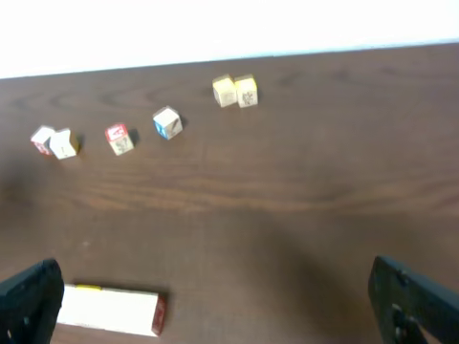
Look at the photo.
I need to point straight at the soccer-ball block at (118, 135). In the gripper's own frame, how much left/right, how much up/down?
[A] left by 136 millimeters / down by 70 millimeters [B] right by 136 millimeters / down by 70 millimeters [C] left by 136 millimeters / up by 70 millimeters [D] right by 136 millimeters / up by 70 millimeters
[A]
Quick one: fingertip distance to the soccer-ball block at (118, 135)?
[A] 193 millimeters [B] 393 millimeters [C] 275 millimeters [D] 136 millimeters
[B]
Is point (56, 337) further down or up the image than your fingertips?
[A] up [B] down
[B]
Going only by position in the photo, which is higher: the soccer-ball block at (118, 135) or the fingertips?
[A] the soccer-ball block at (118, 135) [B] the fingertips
[A]
